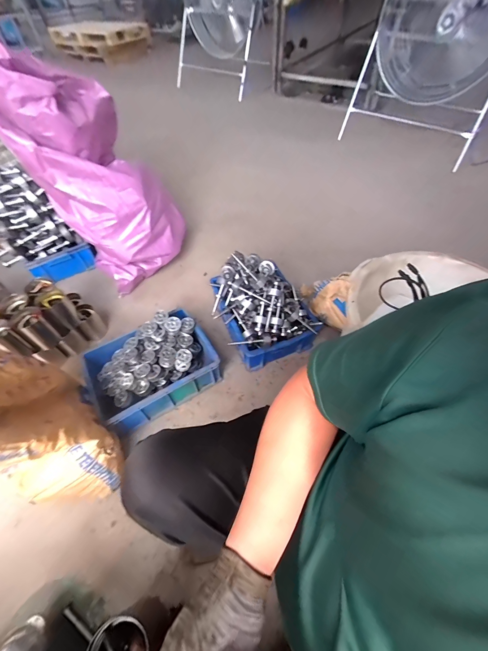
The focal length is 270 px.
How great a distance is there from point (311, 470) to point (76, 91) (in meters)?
1.482

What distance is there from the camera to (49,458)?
2.272 feet

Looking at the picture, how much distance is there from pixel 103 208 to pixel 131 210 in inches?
3.94

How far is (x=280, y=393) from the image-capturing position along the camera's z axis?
1.301 ft

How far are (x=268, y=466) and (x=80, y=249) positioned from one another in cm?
133.1

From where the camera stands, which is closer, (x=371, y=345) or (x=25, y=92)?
(x=371, y=345)

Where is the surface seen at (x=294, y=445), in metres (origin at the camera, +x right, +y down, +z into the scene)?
(0.069, 0.163, 0.369)

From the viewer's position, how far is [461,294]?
212mm

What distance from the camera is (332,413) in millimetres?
317

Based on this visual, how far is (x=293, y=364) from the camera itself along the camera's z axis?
3.366 feet

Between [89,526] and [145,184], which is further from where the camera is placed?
[145,184]

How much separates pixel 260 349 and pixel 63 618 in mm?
826

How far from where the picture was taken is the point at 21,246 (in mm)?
1146

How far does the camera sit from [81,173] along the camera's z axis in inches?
36.73

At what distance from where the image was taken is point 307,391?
379mm

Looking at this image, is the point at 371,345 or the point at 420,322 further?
the point at 371,345

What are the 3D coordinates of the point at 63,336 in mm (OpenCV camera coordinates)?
(-663, 42, 997)

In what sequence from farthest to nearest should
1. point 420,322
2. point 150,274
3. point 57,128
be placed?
point 150,274, point 57,128, point 420,322

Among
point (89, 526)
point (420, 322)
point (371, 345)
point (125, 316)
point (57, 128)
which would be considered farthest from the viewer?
point (125, 316)

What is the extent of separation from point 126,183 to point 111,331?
0.589 metres

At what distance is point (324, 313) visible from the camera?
1.062 m

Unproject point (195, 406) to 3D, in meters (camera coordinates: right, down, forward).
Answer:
(-0.172, 0.285, 0.958)

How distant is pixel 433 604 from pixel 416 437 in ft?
0.342
